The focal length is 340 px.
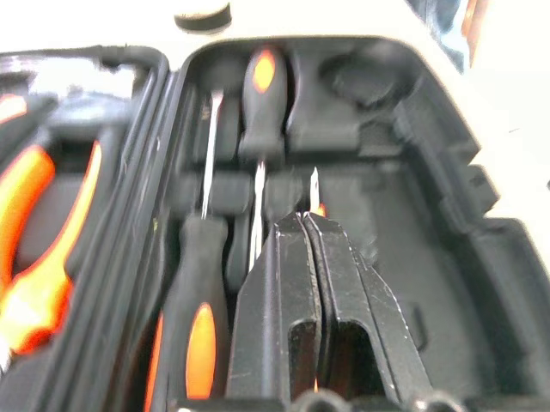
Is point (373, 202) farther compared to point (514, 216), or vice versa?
point (373, 202)

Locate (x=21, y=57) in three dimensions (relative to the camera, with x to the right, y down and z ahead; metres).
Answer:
(-0.166, -0.099, 0.220)

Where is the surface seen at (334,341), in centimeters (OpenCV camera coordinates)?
(1.1, 2.4, 6.1)

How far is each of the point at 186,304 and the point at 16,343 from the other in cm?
5.8

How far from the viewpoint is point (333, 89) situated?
19.6 cm

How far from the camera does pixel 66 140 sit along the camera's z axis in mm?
176

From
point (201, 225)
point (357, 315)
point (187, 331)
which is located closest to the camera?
point (357, 315)

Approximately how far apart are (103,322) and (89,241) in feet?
0.115

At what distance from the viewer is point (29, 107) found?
18.6 cm

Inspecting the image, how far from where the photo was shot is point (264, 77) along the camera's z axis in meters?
0.192

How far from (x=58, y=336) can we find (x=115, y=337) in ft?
0.061

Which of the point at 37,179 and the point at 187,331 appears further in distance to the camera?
the point at 37,179

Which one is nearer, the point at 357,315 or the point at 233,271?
the point at 357,315

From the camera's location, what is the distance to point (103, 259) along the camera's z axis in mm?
124

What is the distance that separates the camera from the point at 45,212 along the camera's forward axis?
150mm

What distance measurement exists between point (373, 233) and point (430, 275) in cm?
3.4

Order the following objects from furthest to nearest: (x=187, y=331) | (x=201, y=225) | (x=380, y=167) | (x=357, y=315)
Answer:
(x=380, y=167)
(x=201, y=225)
(x=187, y=331)
(x=357, y=315)

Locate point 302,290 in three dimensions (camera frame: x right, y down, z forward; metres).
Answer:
(0.005, 0.016, 0.064)

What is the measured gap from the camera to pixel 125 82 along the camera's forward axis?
19.8 centimetres

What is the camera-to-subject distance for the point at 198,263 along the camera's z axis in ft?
0.412

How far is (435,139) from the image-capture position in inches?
6.39

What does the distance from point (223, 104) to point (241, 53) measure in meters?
0.035

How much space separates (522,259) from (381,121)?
3.76 inches
